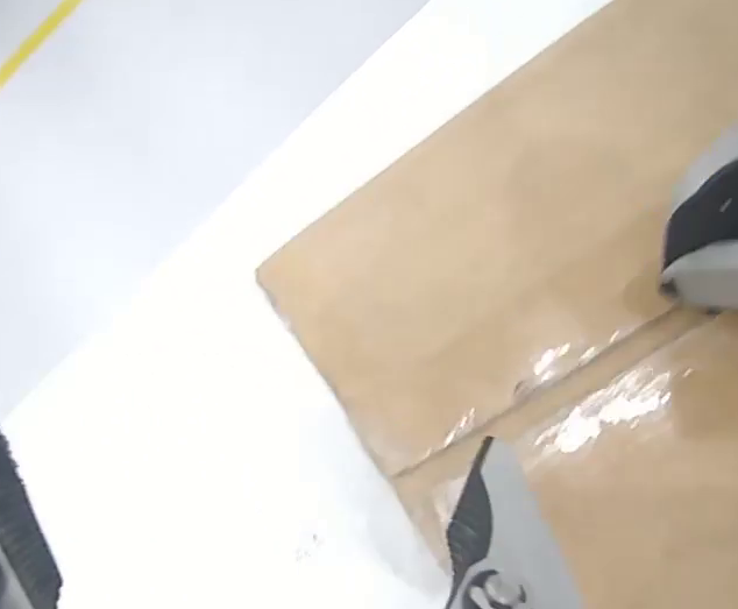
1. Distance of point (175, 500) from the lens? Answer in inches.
~15.1 inches
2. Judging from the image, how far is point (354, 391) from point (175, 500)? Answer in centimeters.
~23.8 centimeters
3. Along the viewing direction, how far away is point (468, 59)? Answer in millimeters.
~498 millimeters
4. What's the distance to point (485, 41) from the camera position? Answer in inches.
~19.8 inches
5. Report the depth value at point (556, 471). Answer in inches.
~7.5 inches
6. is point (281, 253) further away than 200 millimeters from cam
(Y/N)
Y
